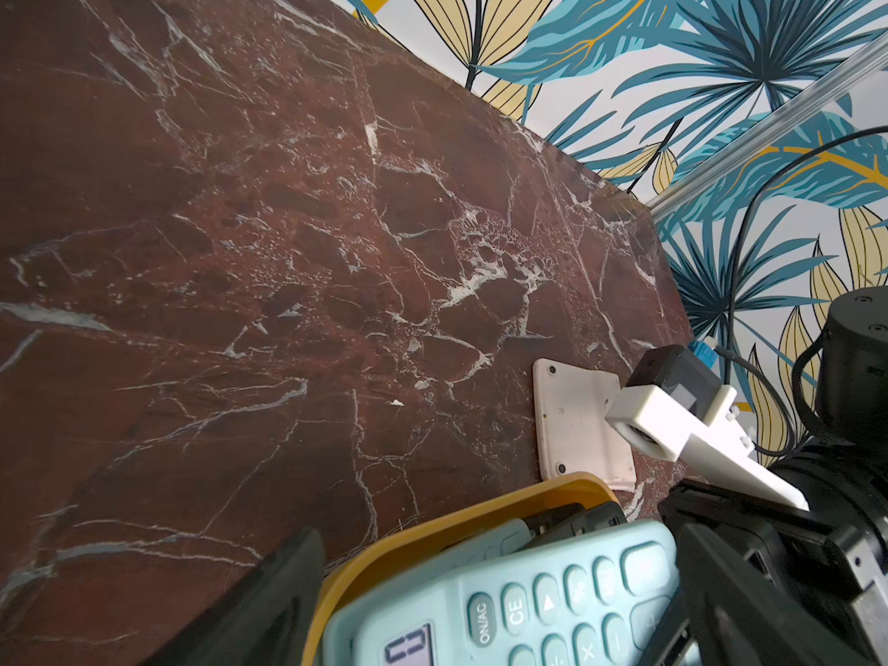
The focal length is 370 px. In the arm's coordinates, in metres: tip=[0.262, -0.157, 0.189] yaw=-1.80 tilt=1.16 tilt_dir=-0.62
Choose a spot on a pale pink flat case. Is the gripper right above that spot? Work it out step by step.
Pale pink flat case: at (579, 425)
Going straight down, the gripper lands at: (292, 559)
Offset right in the picture ≈ 0.234 m
Offset up in the picture ≈ 0.114 m
Picture right, in the arm's axes = (cos(yaw), sin(yaw)) = (cos(-1.80), sin(-1.80)) = (-0.227, -0.974)
Picture up, in the arm's axes = (-sin(yaw), cos(yaw)) = (0.974, -0.227)
Move = offset right · picture right + offset up · picture up = 0.234 · (-0.227, -0.974) + 0.114 · (0.974, -0.227) = (0.058, -0.254) m
Goal = tip + move = (0.262, -0.157) + (0.058, -0.254) = (0.320, -0.411) m
Length of the move = √(0.058² + (-0.254)²) = 0.261 m
Lined up (within 0.02 m)? 0.261 ≥ 0.02, so no
